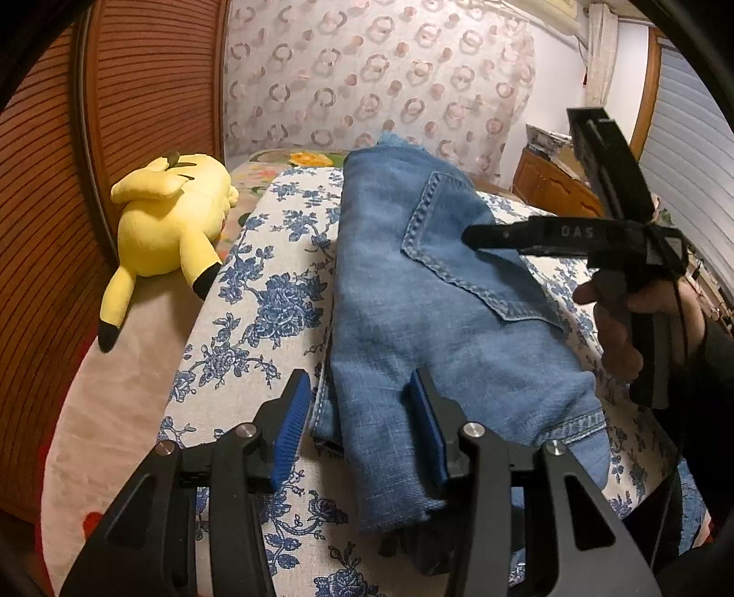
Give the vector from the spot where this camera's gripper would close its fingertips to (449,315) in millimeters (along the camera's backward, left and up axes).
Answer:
(-21, -50, 31)

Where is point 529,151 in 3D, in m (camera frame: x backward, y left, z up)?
(-1.683, -1.343, 1.236)

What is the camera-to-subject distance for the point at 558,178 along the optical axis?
1426 mm

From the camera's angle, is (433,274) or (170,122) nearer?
(433,274)

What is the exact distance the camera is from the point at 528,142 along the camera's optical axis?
1.69m

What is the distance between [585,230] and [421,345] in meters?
0.12

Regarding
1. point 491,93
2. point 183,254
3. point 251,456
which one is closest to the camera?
point 251,456

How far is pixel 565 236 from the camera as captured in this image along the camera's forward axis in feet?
0.44

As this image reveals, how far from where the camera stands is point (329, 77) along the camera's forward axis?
4.694 ft

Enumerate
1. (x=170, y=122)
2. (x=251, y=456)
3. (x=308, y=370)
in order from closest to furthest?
(x=251, y=456), (x=308, y=370), (x=170, y=122)

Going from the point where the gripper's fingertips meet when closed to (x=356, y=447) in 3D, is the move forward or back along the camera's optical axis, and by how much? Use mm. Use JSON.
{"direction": "back", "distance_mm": 29}

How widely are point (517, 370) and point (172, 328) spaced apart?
0.50m

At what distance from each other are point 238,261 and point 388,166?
0.14m

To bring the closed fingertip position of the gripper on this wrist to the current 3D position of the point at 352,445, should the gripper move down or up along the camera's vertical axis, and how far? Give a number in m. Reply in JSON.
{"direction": "down", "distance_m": 0.019}

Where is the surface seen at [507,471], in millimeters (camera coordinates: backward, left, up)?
(-58, -39, -43)

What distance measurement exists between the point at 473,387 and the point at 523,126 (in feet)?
7.92

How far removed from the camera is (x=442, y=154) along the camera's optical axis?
1.83 m

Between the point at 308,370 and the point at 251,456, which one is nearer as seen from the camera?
the point at 251,456

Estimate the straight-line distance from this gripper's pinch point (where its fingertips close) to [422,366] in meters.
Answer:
0.03

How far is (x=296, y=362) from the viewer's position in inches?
6.14

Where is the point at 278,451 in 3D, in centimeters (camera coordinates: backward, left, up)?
(-7.3, 2.3, -4.1)

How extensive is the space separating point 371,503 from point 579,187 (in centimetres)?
197.5

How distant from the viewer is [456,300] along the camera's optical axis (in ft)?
0.52

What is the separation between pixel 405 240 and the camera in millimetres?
180

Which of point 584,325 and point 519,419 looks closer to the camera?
point 519,419

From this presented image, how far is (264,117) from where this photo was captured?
1.61 metres

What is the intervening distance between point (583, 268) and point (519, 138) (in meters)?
2.12
